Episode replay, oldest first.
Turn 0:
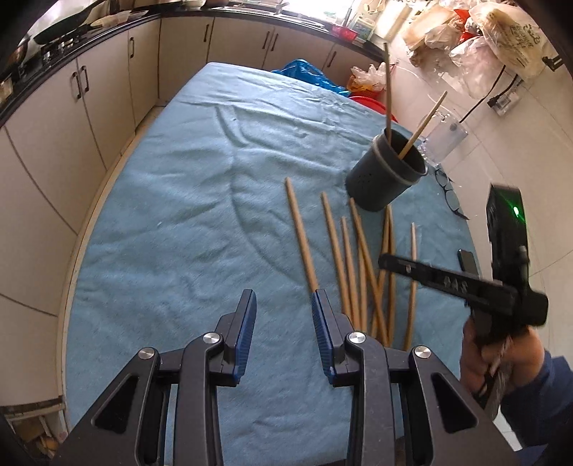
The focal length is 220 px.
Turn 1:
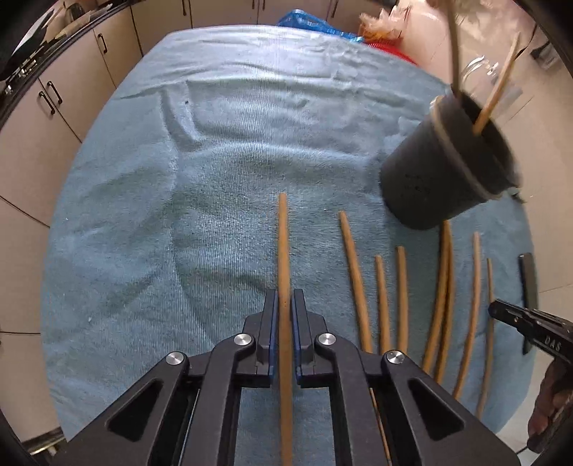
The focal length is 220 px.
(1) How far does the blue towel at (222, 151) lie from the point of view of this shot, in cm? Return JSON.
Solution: {"value_cm": 15.1}
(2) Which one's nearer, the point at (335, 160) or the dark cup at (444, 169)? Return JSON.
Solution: {"value": "dark cup at (444, 169)"}
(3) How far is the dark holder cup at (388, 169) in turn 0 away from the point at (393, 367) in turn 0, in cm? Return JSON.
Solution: {"value_cm": 22.8}
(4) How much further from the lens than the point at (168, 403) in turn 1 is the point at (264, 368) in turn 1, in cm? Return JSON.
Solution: {"value_cm": 2.5}
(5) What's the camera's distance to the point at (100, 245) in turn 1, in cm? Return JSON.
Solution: {"value_cm": 11.6}
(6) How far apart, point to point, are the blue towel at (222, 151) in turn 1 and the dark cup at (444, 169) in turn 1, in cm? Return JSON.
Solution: {"value_cm": 14.9}
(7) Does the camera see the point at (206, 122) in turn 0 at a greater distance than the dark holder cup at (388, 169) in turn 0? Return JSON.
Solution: {"value": true}
